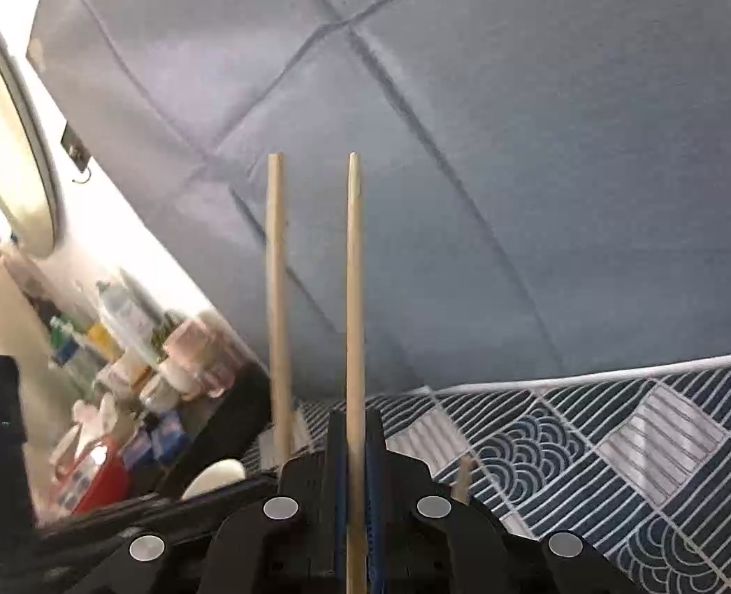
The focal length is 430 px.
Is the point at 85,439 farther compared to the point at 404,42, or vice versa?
the point at 85,439

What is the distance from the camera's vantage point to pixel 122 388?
2.361 ft

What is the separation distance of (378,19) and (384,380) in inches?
13.99

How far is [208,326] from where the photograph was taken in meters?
0.572

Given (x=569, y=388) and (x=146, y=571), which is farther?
(x=569, y=388)

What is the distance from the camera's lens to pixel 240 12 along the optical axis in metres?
0.243

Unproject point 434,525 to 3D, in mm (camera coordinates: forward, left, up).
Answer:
(71, -13, -42)

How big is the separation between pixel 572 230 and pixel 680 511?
0.196 meters

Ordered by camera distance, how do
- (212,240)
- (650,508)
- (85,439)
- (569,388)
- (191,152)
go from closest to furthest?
(650,508) → (569,388) → (191,152) → (212,240) → (85,439)

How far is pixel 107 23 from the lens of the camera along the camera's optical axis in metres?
0.291

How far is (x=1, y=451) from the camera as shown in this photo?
0.123 m

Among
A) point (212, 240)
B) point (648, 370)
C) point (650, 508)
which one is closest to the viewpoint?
point (650, 508)

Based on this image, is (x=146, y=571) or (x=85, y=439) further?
(x=85, y=439)

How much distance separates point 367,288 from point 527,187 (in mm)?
174

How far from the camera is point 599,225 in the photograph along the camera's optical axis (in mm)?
237

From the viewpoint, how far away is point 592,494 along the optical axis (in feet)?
0.798

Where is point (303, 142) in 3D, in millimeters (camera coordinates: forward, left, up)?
(300, 45, 114)

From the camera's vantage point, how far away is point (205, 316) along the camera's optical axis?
0.571 meters

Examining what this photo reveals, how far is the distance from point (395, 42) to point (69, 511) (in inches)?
24.81

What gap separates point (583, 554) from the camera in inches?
2.37

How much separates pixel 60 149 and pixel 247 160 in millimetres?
378

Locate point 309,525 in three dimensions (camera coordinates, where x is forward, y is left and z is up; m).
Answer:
(0.075, 0.011, -0.045)

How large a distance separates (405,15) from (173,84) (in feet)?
0.715
